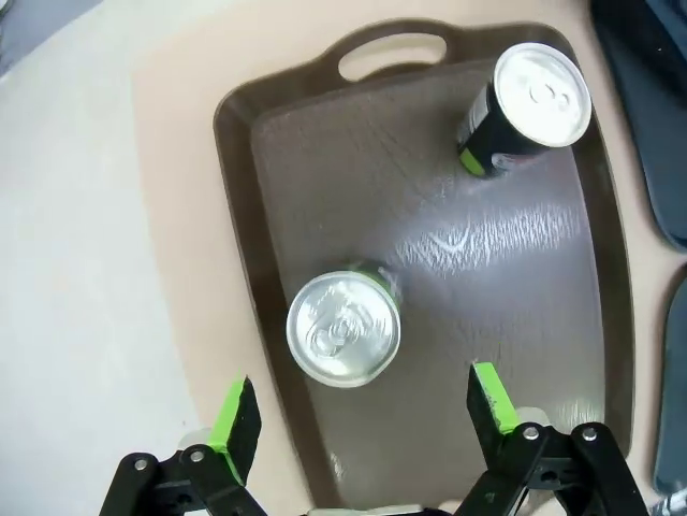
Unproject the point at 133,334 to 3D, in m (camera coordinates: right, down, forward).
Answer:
(-0.198, 0.067, 0.326)

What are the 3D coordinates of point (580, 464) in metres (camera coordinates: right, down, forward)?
(0.067, 0.057, 0.085)

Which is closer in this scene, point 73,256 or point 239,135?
point 239,135

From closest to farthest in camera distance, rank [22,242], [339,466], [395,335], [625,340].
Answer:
[395,335], [625,340], [339,466], [22,242]

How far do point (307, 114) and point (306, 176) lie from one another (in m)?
0.050

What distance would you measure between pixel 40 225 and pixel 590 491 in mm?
486

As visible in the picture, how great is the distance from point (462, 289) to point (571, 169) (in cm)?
13.3

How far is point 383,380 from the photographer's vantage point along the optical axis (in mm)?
297

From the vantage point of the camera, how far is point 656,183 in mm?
256

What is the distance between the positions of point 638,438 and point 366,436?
0.273 meters

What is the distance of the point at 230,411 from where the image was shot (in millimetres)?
118

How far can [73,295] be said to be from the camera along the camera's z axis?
334 millimetres

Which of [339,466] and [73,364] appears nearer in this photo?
[339,466]

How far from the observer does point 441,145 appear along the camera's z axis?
277 mm

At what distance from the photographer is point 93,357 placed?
33.7cm

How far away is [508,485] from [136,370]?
35.0cm

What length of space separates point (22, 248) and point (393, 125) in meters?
0.424

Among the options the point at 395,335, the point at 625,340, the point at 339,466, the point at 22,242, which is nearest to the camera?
the point at 395,335

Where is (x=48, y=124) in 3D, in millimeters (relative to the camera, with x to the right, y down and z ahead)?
(-327, -155, 323)

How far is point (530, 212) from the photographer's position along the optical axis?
0.273 metres

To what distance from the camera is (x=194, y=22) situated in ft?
0.963

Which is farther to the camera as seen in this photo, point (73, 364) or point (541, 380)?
point (73, 364)

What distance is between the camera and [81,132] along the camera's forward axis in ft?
1.042
